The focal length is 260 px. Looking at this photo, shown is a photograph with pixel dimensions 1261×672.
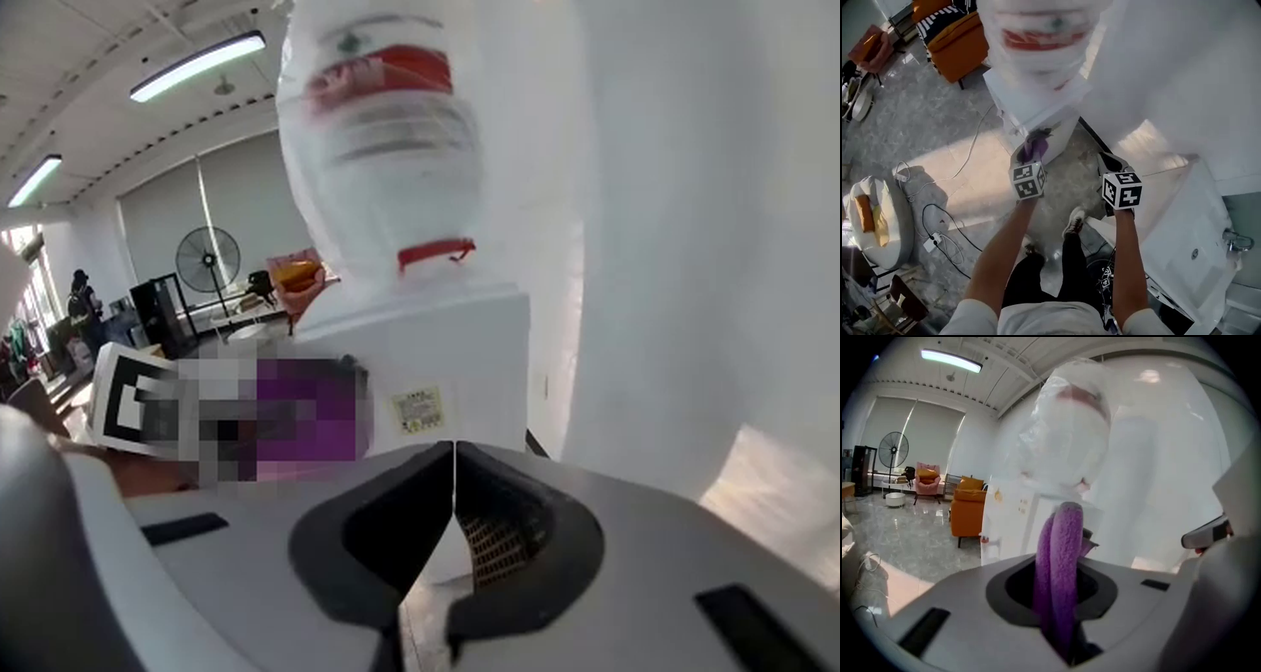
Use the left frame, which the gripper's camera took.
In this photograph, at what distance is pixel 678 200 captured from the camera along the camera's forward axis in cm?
23.0

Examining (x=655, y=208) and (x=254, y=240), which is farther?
(x=254, y=240)

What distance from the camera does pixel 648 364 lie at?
368 millimetres

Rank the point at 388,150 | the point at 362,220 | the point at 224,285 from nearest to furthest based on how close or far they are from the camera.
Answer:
the point at 388,150, the point at 362,220, the point at 224,285

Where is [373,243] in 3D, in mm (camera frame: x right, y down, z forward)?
(-56, -106, 288)

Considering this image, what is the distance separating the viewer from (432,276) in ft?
1.102

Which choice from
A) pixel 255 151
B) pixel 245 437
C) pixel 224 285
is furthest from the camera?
pixel 224 285

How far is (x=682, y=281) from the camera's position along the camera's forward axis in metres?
0.266

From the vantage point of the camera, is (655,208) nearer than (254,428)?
No

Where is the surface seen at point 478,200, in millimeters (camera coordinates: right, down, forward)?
(71, -172, 290)

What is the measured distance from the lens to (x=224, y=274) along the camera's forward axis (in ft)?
10.902

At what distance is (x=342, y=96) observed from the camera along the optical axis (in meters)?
0.206

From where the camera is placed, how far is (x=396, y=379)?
303 millimetres

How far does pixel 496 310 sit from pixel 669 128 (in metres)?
0.390

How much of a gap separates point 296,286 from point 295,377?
3075 mm

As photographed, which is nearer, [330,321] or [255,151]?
[330,321]

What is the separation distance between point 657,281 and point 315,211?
526mm

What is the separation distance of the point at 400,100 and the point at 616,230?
1.397ft

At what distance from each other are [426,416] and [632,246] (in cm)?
45.1

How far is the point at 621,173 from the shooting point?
0.314 metres

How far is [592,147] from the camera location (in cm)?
35.2

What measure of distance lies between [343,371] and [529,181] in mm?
671

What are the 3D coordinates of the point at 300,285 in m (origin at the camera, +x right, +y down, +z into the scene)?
(-1.452, -0.593, 2.971)
